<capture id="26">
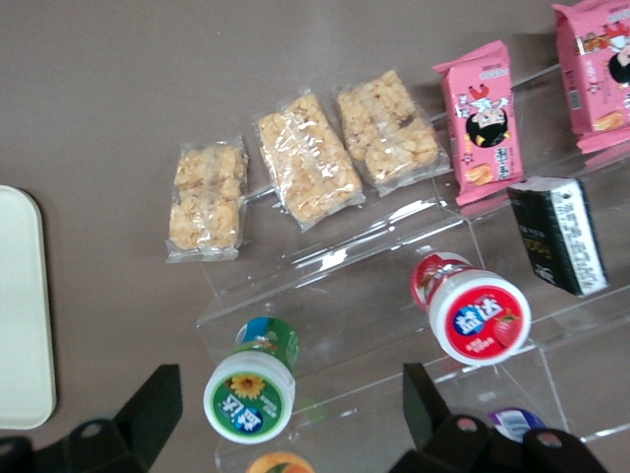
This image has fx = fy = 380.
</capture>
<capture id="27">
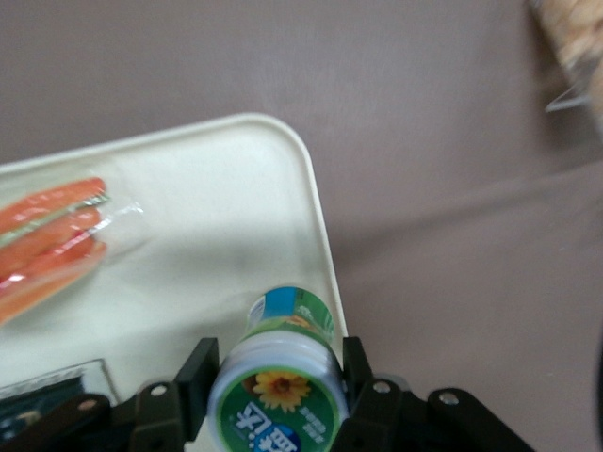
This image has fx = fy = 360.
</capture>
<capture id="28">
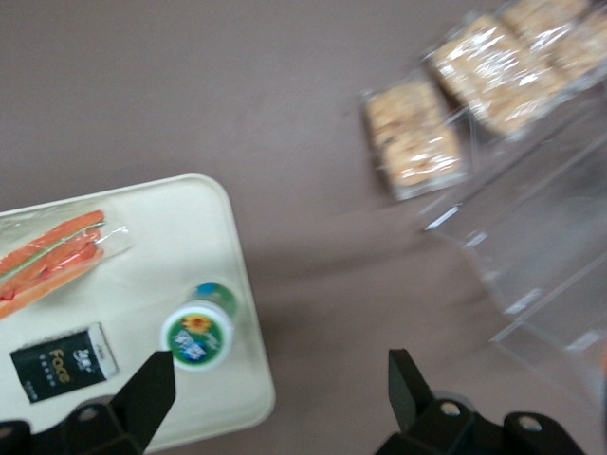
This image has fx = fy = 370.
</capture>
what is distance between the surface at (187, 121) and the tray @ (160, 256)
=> Approx. 13.5 cm.
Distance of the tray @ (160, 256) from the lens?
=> Approx. 36.1 cm.
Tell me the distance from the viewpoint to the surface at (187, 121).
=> Approx. 35.3 cm.
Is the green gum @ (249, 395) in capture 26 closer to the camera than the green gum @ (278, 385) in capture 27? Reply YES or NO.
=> NO.
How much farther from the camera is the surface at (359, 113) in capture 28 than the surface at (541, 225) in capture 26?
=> 11.6 cm.
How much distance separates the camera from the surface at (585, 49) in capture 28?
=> Approx. 32.4 cm.
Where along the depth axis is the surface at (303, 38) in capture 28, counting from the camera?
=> Approx. 35.3 cm.
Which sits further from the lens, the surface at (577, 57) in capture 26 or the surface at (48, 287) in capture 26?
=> The surface at (48, 287) in capture 26.
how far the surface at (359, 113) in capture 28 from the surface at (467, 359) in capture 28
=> Approx. 29.4 cm.
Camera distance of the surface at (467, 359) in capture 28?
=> Approx. 40.6 cm.
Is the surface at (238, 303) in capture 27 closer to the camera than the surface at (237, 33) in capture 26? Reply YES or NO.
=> YES.
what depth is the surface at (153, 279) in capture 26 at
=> Approx. 39.8 cm.
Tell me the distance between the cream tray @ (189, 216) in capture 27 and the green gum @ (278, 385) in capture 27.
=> Approx. 12.2 cm.
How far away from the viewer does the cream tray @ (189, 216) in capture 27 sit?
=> Approx. 21.8 cm.
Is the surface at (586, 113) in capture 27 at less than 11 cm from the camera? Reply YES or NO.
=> NO.
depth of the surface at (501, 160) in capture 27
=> Approx. 22.7 cm.
